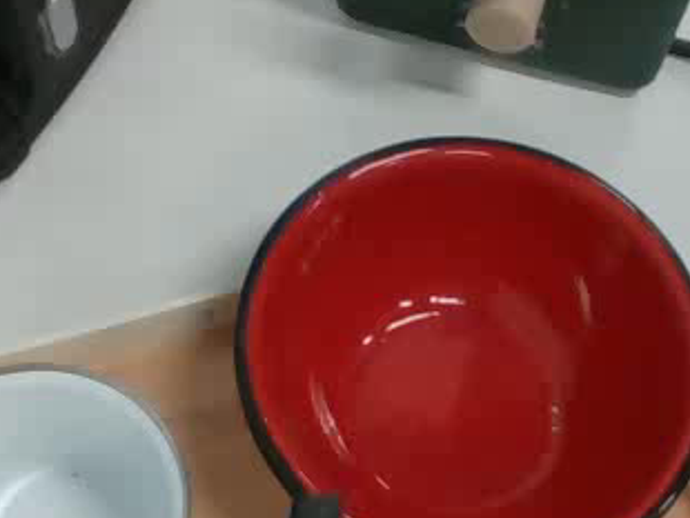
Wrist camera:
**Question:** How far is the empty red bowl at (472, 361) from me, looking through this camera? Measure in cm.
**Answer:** 48.8 cm

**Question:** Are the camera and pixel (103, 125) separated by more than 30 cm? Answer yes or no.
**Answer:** yes

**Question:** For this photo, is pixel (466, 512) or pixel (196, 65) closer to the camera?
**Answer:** pixel (466, 512)

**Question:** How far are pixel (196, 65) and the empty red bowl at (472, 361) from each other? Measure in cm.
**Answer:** 17.0 cm

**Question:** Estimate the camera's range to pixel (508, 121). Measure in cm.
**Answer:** 55.2 cm

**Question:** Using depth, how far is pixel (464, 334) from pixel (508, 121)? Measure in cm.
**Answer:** 10.5 cm

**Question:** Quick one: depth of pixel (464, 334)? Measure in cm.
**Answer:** 49.3 cm

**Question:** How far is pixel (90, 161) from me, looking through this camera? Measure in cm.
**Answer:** 53.0 cm

